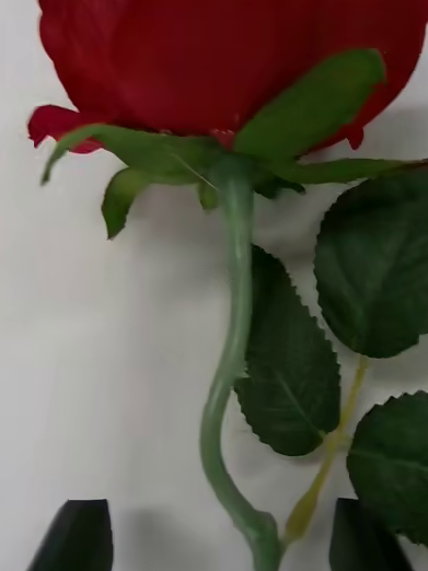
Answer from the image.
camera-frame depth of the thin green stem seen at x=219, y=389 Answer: 11.2 cm
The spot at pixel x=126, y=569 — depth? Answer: 11.5 cm
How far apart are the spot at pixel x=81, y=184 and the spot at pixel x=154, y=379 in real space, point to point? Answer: 6.5 cm
